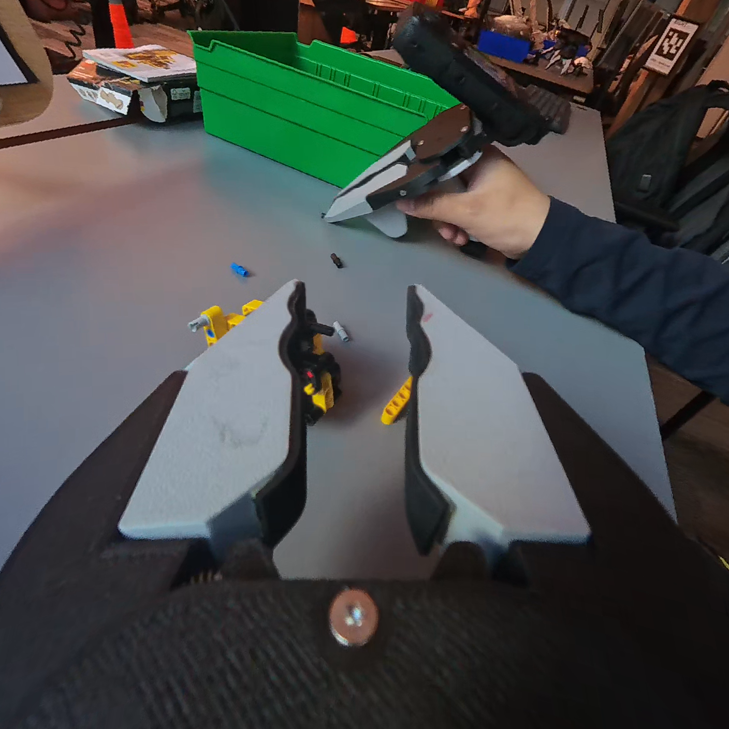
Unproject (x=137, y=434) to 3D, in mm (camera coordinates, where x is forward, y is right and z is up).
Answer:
(79, -43, -13)

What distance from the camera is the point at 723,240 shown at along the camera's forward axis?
0.929 m

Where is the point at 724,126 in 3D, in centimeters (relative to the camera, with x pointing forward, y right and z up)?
(103.2, 92.2, 61.5)

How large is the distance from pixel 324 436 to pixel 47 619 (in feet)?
0.563

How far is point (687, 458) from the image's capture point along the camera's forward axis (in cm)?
139.2

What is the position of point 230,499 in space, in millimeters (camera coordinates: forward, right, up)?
(69, -22, -21)

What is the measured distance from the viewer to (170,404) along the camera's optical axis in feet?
0.278

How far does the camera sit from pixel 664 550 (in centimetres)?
6.4

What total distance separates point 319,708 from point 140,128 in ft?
1.860

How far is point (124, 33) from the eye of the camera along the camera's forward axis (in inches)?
100.62

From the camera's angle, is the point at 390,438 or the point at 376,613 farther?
the point at 390,438

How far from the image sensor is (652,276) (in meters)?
0.332

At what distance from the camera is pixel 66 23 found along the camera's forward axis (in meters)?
3.262

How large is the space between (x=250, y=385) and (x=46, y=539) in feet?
0.133

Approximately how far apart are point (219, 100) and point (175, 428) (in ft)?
1.582

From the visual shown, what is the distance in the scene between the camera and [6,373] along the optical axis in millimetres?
207

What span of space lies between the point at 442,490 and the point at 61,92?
65.8 centimetres

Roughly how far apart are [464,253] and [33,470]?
36.5cm

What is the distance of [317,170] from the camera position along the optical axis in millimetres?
443

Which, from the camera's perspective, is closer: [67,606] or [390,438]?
[67,606]
